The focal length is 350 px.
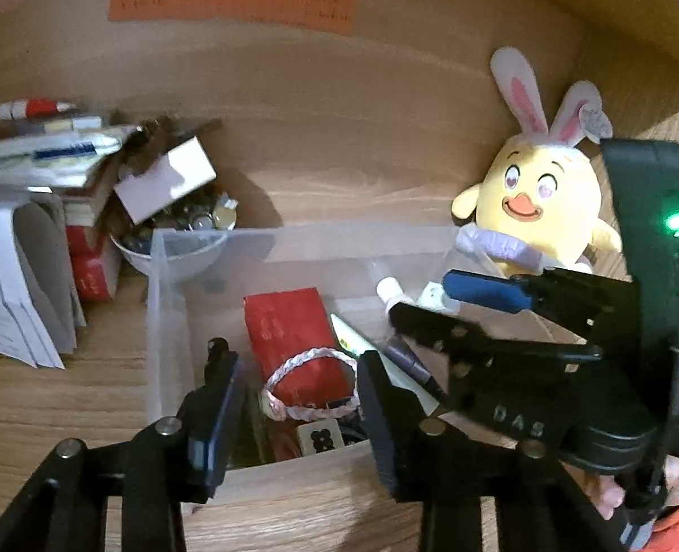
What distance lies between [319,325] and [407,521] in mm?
147

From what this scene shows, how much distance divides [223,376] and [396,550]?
0.16 metres

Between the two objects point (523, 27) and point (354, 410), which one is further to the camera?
point (523, 27)

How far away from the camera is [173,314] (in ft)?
0.68

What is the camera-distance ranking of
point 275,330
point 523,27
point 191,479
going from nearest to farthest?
1. point 191,479
2. point 275,330
3. point 523,27

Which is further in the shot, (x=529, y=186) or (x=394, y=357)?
(x=529, y=186)

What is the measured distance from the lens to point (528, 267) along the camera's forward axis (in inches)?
11.84

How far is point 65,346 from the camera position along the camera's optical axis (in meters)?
0.18

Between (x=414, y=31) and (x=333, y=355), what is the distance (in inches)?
11.60

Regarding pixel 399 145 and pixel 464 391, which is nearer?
pixel 464 391

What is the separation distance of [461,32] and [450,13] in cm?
2.5

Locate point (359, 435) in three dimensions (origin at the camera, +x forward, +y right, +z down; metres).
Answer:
(0.196, 0.014, 0.097)

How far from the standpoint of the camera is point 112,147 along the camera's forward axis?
15.8 centimetres

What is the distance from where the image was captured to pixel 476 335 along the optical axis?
138mm

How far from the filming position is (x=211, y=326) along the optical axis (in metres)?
0.24

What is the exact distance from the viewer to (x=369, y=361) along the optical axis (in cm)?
11.5

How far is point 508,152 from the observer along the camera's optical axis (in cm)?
34.0

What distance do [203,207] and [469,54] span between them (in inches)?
12.11

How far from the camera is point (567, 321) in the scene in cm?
15.2

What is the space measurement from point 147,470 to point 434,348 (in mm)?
124

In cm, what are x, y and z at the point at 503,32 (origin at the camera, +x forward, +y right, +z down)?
(27.9, 18.9, -26.3)

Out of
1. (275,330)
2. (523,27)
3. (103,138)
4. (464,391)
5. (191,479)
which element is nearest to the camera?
(191,479)

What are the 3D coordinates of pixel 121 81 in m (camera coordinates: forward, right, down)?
(0.207, -0.172, -0.160)
